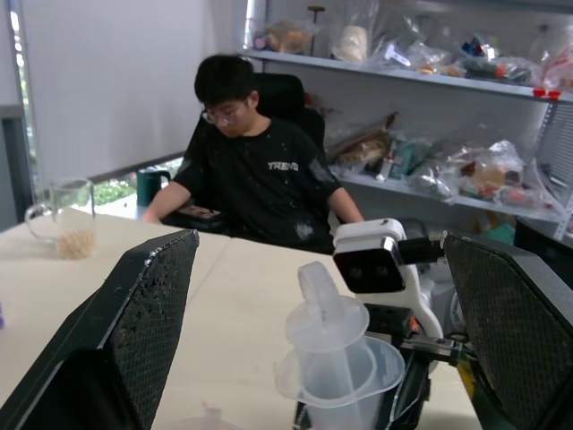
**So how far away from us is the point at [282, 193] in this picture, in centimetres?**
114.1 cm

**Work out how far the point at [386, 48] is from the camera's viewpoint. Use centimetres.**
135.2 cm

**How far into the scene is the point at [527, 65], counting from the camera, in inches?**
50.5 in

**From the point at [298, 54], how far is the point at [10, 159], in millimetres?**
1103 mm

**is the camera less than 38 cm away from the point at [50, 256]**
nope

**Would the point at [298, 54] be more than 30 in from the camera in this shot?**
yep

